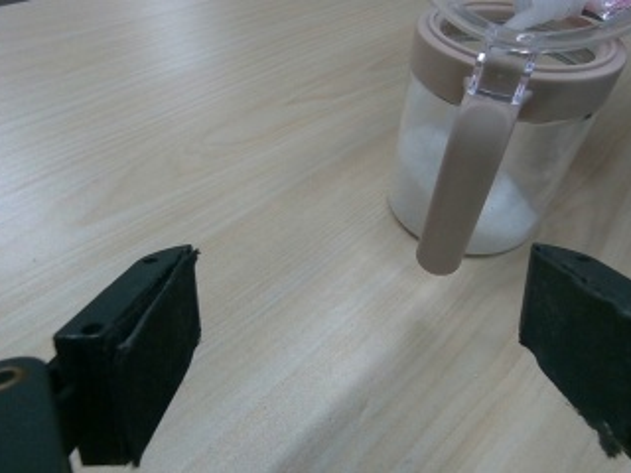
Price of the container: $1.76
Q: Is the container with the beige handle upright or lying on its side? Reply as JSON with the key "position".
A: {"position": "upright"}
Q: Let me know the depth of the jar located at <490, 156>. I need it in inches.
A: about 5.3 in
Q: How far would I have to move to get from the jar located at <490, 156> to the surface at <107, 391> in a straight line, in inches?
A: about 4.8 in
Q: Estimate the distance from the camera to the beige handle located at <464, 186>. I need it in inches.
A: about 5.6 in
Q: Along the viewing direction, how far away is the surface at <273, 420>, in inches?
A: about 5.9 in
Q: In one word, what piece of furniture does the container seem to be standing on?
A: Table
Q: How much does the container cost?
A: The container costs $1.76.
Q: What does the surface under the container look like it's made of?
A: It looks like pale wood or a wood-effect laminate.
